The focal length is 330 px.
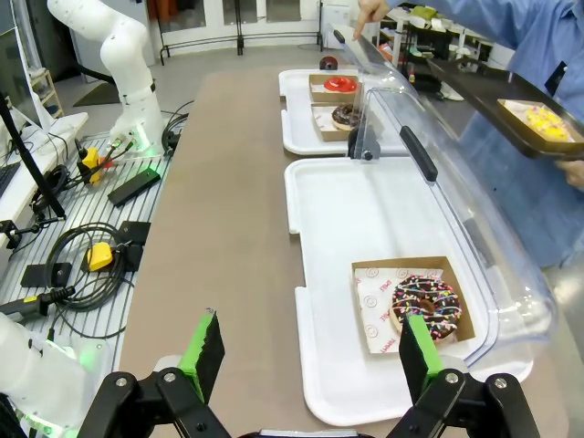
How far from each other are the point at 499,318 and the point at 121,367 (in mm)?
431

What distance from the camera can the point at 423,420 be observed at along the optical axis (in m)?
0.073

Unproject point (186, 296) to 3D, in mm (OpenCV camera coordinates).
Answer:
(-150, 99, 446)

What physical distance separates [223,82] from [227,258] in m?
0.690

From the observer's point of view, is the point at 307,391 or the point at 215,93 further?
the point at 215,93

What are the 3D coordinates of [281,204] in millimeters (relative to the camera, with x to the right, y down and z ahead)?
(-19, -37, 568)

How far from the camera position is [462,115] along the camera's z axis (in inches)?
109.44

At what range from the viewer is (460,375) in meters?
0.088

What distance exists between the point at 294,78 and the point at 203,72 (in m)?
2.912

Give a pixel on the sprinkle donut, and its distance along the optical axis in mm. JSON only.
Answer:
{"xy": [426, 306], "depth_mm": 390}

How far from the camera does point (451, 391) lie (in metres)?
0.082

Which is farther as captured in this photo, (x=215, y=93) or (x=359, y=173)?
(x=215, y=93)

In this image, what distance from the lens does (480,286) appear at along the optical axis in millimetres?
236

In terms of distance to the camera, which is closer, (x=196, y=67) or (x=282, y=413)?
(x=282, y=413)

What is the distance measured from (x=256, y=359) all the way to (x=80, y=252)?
0.563 meters

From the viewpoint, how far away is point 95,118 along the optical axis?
107.48 inches

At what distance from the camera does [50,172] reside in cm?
83.6

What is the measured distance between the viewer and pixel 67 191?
2.760ft
